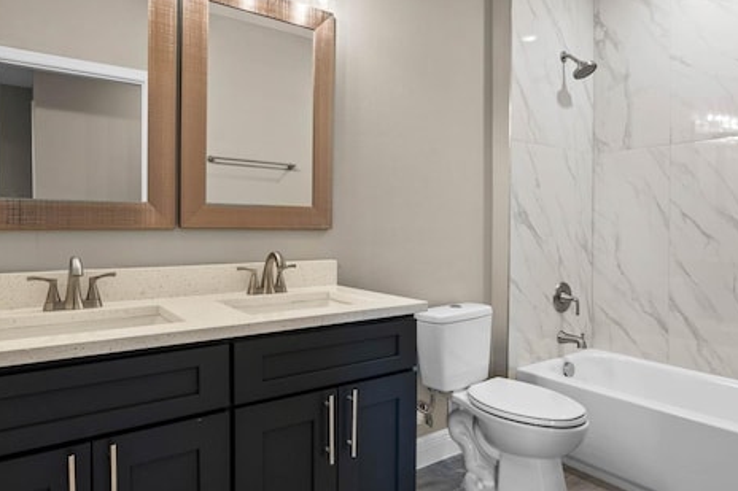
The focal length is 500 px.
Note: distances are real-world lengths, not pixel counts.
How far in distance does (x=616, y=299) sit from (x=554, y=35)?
1.61m

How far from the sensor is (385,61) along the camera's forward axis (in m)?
2.31

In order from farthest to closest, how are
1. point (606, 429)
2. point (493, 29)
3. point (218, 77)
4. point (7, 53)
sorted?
1. point (493, 29)
2. point (606, 429)
3. point (218, 77)
4. point (7, 53)

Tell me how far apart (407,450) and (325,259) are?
84cm

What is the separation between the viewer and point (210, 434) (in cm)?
125

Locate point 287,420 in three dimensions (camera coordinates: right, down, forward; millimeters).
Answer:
(-230, 486, 1389)

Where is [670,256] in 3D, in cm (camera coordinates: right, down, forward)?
(167, 6, 282)

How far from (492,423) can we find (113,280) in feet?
5.00

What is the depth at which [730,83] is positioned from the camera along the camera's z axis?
101 inches

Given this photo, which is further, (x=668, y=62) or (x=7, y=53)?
(x=668, y=62)

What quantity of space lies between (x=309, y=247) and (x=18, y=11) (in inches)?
49.6

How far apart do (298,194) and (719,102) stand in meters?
2.24

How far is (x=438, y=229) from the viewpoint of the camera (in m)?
2.54

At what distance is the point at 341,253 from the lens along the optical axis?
2.19 metres

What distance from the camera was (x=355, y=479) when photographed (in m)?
1.53

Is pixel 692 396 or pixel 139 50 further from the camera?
pixel 692 396

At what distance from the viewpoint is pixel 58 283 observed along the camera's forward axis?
4.90 ft

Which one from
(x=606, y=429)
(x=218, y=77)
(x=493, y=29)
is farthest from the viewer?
(x=493, y=29)

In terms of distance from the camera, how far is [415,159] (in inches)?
95.9

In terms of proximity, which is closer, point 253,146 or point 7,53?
point 7,53

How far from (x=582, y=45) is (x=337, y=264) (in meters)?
2.16

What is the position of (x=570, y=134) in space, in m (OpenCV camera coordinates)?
(1.20, -0.67, 3.00)

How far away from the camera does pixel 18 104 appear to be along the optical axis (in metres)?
1.47
